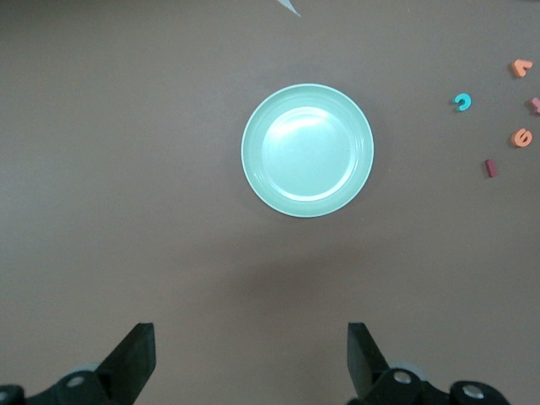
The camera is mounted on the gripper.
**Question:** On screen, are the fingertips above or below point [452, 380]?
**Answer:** above

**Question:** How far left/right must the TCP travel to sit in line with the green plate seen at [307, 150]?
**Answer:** right 6 cm

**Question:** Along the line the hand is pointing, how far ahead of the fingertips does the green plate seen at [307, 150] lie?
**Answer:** 35 cm

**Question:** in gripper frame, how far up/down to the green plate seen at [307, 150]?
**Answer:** up 12 cm

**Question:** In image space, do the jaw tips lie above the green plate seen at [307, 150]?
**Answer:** no

